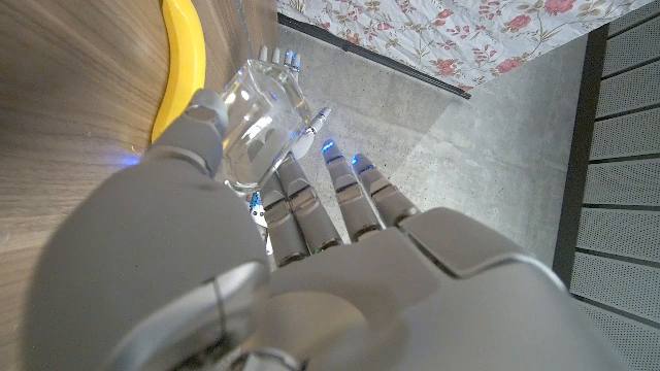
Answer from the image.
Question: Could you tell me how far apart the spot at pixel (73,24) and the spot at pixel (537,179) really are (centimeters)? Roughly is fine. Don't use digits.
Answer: one hundred fifty-seven centimetres

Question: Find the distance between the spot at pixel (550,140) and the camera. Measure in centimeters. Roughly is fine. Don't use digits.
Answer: one hundred fifteen centimetres

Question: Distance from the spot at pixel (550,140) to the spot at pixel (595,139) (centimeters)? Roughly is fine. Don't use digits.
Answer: sixteen centimetres

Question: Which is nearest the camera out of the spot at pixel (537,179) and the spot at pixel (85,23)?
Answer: the spot at pixel (85,23)

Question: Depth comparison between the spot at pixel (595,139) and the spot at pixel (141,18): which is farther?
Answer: the spot at pixel (595,139)

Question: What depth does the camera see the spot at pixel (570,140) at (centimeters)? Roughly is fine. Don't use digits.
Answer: one hundred seventeen centimetres

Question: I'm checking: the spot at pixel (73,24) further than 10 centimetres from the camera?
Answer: yes

